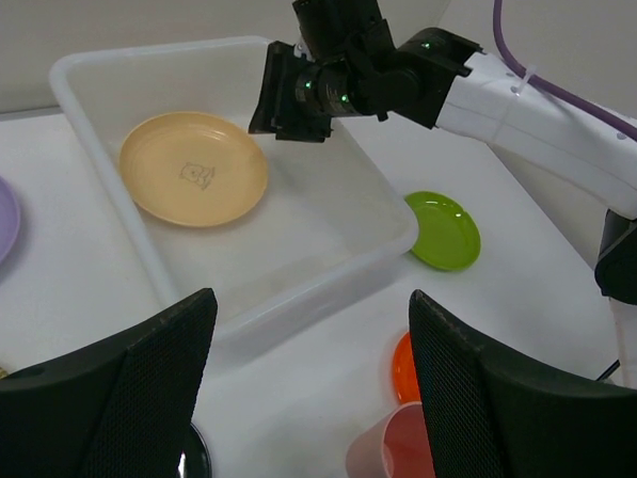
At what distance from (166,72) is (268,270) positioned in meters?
0.298

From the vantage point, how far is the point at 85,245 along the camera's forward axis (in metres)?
0.507

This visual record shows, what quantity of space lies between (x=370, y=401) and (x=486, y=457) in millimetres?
462

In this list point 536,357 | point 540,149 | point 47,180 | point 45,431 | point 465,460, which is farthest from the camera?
point 536,357

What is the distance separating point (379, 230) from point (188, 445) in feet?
1.087

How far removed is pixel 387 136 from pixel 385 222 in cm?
30.8

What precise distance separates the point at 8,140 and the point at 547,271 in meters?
0.844

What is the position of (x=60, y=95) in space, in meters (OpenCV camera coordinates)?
(-0.283, -0.157, 0.464)

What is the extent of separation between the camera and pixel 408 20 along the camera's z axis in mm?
861

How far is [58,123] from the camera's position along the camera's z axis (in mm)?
588

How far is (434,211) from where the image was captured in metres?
0.709

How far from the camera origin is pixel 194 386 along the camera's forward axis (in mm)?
127

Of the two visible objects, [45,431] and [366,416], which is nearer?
[45,431]

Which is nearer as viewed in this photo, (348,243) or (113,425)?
(113,425)

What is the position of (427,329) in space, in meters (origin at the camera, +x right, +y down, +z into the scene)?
(0.031, 0.026, 0.120)

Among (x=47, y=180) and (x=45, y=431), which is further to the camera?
(x=47, y=180)

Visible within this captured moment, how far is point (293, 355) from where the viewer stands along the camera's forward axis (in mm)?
510

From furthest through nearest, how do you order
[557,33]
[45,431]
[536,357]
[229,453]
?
[557,33] > [536,357] > [229,453] > [45,431]

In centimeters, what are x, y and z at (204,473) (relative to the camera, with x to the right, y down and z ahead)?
(-11.3, 23.2, 40.9)

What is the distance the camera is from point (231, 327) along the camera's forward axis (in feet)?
1.238

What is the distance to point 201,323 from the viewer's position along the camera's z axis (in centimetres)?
13.4

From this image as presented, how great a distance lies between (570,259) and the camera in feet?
2.476

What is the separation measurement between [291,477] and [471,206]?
21.17 inches
